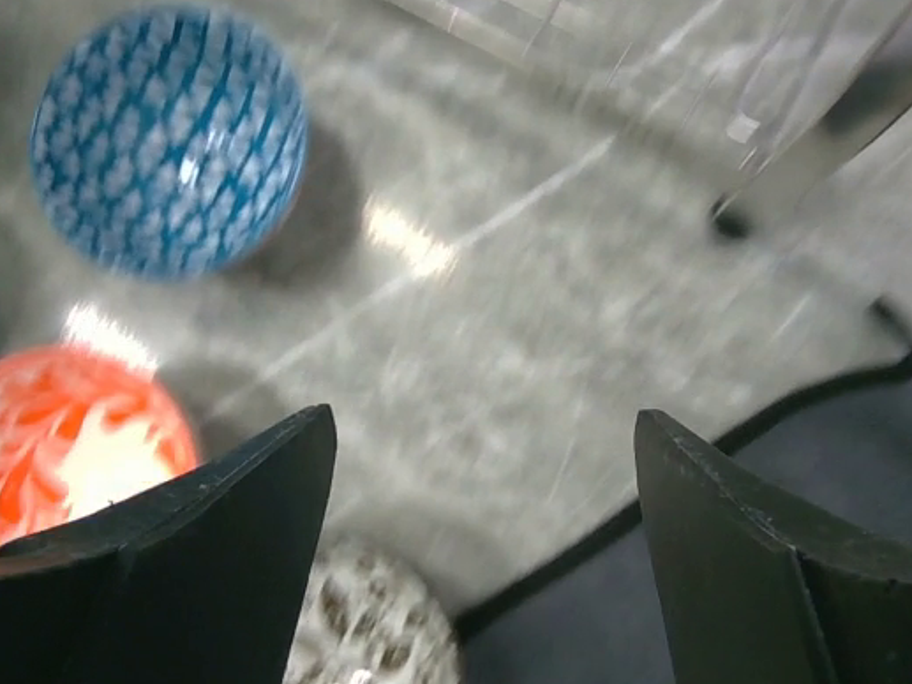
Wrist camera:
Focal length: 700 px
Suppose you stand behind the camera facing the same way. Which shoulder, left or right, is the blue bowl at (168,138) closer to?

left

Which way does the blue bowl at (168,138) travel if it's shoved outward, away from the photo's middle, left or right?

left

